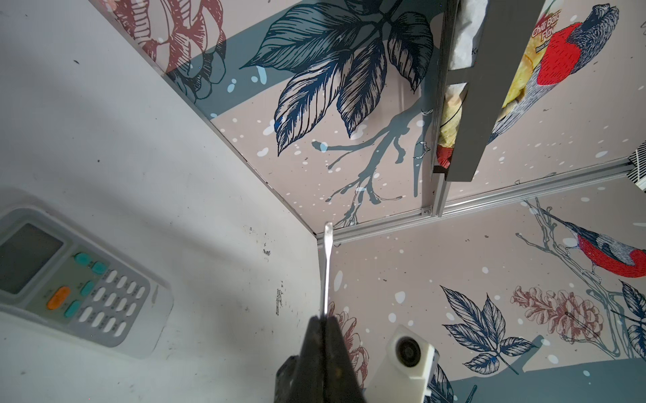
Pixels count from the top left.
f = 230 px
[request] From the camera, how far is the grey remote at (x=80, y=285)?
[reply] 16.0 cm.
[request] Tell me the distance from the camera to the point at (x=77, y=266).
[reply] 16.1 cm.
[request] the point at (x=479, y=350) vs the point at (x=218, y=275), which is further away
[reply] The point at (x=479, y=350).
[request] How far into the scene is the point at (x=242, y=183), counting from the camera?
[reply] 42.2 cm.
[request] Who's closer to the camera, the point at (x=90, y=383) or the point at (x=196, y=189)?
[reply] The point at (x=90, y=383).
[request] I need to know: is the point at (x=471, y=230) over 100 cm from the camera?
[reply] No.
